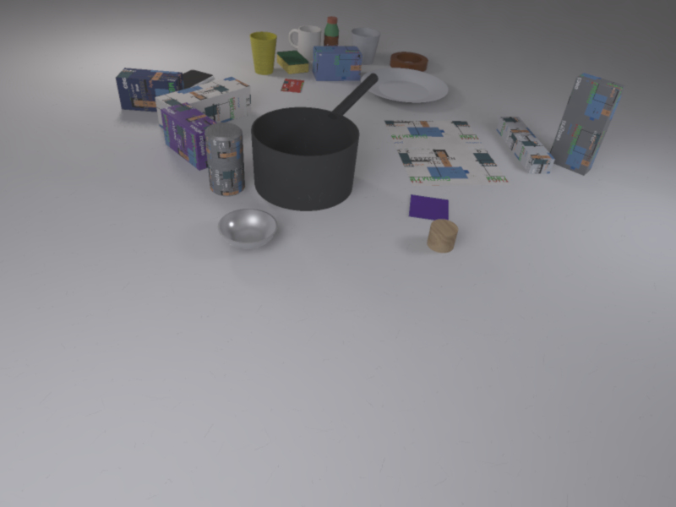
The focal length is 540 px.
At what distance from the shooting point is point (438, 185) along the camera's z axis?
1.094m

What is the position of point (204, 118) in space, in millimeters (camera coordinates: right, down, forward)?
(-266, -270, 1076)

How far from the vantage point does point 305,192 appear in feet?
3.162

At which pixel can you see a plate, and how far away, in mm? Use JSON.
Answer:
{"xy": [407, 85], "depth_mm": 1485}

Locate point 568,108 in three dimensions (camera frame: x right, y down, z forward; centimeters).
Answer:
(48.2, -30.3, 112.5)

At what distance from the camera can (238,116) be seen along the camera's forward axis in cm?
126.5

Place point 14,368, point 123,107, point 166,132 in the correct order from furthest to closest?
point 123,107 > point 166,132 > point 14,368

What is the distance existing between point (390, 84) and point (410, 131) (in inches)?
10.90

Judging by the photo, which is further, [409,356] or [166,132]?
[166,132]

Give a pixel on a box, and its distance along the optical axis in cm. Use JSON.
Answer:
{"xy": [187, 133], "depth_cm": 104.7}

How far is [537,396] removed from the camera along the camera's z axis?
2.301 feet

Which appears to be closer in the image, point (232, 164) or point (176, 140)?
point (232, 164)

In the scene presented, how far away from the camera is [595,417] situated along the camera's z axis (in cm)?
68.3

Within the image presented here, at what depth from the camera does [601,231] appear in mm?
1005

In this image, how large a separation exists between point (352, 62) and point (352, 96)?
1.360 feet

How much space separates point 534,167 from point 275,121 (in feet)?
1.824

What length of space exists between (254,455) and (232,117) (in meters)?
0.858

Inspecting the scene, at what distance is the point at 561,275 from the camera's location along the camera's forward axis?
89.7 centimetres

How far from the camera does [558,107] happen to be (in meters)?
1.449

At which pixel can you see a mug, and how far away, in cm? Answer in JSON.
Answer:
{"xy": [307, 40], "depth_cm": 155.6}
